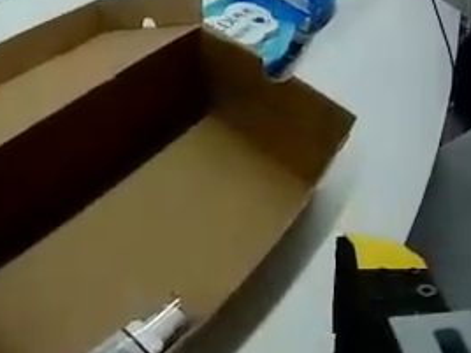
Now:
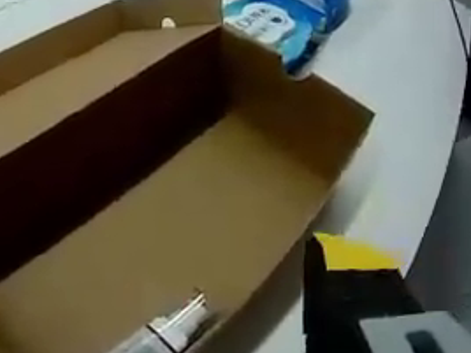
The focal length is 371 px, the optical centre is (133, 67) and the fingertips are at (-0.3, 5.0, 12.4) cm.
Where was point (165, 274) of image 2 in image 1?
[144, 277]
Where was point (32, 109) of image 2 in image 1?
[11, 110]
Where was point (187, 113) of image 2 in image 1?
[166, 114]
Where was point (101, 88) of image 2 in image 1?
[78, 90]
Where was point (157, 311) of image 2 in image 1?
[134, 315]
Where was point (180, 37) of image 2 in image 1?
[159, 38]
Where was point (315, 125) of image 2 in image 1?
[295, 128]
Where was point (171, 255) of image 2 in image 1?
[148, 258]
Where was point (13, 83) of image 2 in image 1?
out of view
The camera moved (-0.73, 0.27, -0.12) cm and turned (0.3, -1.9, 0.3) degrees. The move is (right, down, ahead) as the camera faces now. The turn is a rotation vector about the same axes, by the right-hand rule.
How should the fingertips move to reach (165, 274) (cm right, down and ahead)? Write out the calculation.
Same point in image 1: (144, 277)
Lens distortion: too large to triangulate
Depth by eye: about 23.3 cm
Right of the camera: about 2.3 cm
Down from the camera: about 14.7 cm
Offset = (right, down, depth) - fingertips = (2.3, 14.7, 23.3) - (-0.3, 5.0, 12.4) = (2.6, 9.7, 10.9) cm
If I closed now, would that point be between the fingertips? no
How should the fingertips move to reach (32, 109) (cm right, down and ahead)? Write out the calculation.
Same point in image 1: (11, 110)
Lens distortion: small
With the camera's turn undone = (11, 110) rotated by (-0.3, 1.9, -0.3) degrees = (25, 112)
Disparity in x = 25 - 32 = -7 px, too small to triangulate
Depth by eye: about 27.8 cm
Right of the camera: about -7.8 cm
Down from the camera: about 3.3 cm
Offset = (right, down, depth) - fingertips = (-7.8, 3.3, 27.8) - (-0.3, 5.0, 12.4) = (-7.5, -1.7, 15.4) cm
If I closed now, would that point be between the fingertips? no
